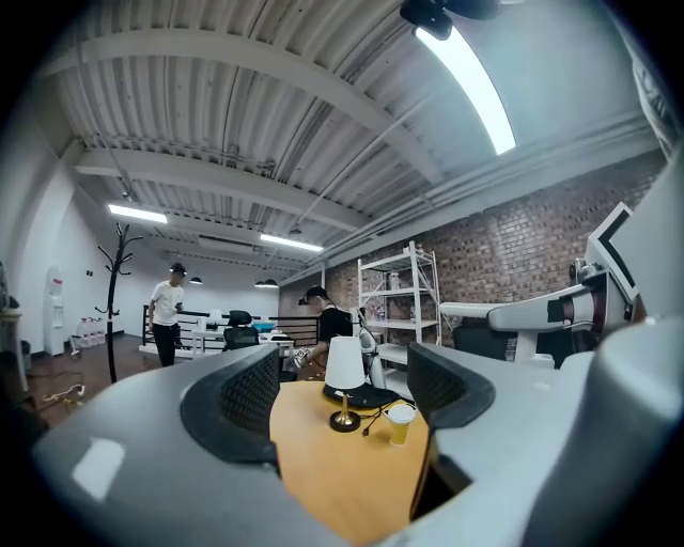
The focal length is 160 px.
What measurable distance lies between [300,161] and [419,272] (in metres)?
1.997

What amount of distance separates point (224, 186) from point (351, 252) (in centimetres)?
284.1

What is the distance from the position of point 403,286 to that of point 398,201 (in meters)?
1.457

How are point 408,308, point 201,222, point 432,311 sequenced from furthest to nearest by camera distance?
1. point 201,222
2. point 408,308
3. point 432,311

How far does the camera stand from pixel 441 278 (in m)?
2.032

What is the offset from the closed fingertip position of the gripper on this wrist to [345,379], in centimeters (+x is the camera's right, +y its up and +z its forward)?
(-0.7, -34.4, 39.4)

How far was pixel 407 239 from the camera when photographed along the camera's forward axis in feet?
8.547

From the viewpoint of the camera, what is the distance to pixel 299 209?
2.244m

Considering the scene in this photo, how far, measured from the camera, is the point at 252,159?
5.420ft

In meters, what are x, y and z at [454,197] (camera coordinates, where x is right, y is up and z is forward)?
(1.406, 0.916, 1.750)

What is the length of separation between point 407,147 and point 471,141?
0.900 metres

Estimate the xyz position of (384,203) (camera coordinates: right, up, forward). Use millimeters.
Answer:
(675, 1131, 2671)

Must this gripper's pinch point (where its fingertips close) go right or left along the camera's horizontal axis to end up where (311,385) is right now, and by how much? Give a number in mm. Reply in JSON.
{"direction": "left", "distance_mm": 221}

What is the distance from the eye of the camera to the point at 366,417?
0.549 metres

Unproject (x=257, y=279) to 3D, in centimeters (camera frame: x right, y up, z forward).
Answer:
(-281.9, -36.2, 475.4)

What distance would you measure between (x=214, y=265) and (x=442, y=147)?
5.870 m

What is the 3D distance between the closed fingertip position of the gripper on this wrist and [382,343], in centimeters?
290.4

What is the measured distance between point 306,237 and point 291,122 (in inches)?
114.90

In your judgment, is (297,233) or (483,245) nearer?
(483,245)

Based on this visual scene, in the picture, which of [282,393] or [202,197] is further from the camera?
[202,197]

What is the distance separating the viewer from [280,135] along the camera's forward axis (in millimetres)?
1380

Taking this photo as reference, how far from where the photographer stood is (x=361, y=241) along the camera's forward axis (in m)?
3.591

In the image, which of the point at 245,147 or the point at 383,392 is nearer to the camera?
the point at 383,392

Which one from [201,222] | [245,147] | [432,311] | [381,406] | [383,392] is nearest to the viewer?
[381,406]

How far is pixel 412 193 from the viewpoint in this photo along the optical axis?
2.373 metres

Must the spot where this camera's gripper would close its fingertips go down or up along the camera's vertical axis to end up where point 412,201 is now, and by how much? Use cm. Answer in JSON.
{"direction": "up", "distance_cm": 93.4}

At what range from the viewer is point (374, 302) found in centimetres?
297.3
